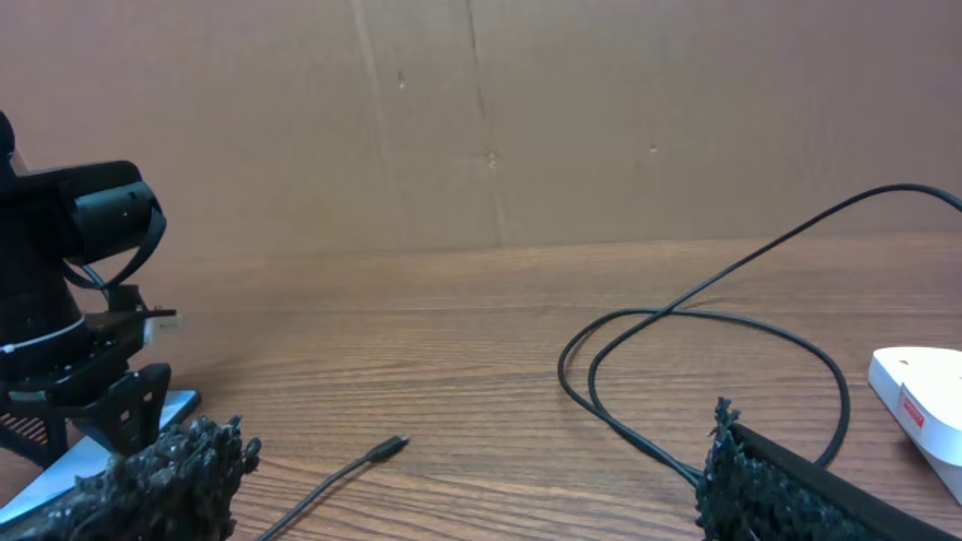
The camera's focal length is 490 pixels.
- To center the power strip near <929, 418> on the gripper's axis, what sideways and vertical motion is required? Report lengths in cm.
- 23.5 centimeters to the right, 10.5 centimeters down.
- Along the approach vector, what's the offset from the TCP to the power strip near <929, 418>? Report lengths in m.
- 0.127 meters.
